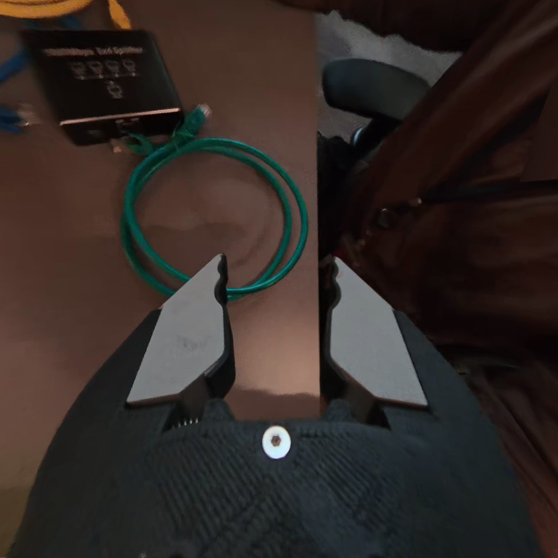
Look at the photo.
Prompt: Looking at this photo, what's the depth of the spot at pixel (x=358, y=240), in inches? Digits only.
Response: 13.7

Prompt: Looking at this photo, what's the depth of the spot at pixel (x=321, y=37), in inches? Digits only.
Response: 43.1

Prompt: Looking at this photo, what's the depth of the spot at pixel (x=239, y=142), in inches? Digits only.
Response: 8.3

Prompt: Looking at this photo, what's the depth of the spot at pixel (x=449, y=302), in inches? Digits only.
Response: 10.5

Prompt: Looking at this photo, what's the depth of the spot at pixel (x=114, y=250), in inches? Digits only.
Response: 7.3

